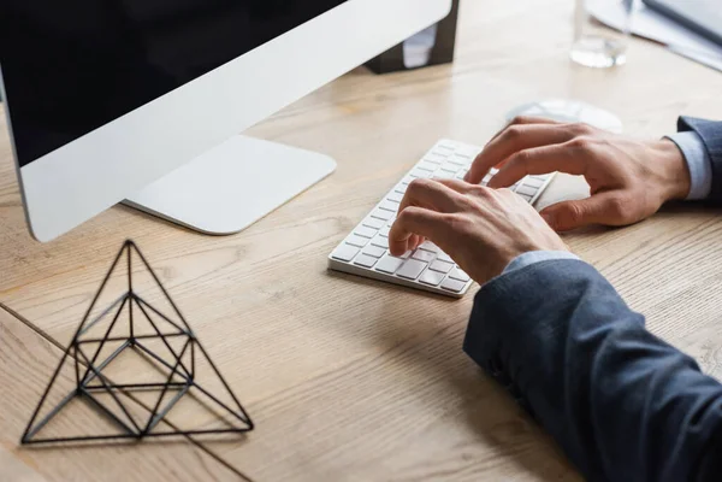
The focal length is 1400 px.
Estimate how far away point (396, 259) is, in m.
1.159
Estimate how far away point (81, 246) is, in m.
1.183
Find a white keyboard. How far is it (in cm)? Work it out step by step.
Pixel: (427, 256)
Edge pixels: (360, 275), (495, 169)
Size in pixels = sqrt((495 - 360)^2 + (275 - 169)^2) = 172 px
Actual size: about 14.3 cm
Distance = focal length * actual size / size in pixels = 1400 * 14.3 / 172 = 116.4 cm
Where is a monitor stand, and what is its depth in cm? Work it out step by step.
Pixel: (231, 184)
Edge pixels: (125, 204), (332, 160)
Size in pixels = sqrt((332 - 125)^2 + (204 - 160)^2) = 212 px
Actual size: about 19.0 cm
Distance = focal length * actual size / size in pixels = 1400 * 19.0 / 212 = 125.5 cm
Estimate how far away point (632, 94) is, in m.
1.508
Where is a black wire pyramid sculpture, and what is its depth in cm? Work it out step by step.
Pixel: (163, 364)
Edge pixels: (61, 359), (230, 388)
Size in pixels = sqrt((230 - 61)^2 + (388 - 359)^2) = 171 px
Actual size: about 12.5 cm
Distance = focal length * actual size / size in pixels = 1400 * 12.5 / 171 = 102.3 cm
